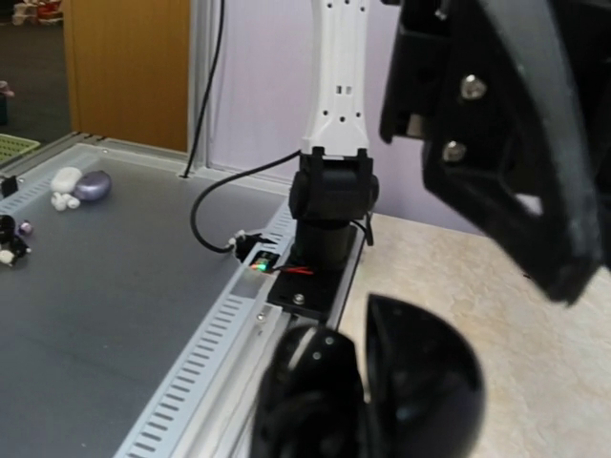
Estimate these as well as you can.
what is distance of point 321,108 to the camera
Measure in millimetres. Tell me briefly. Close to 474 millimeters.
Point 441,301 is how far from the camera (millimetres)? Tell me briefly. Around 555 millimeters.
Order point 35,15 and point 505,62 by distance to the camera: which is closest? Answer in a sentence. It looks like point 505,62 is nearer.
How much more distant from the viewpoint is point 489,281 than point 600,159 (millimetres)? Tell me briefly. Just about 466 millimeters.
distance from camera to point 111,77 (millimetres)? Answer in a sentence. That's 1441 millimeters.
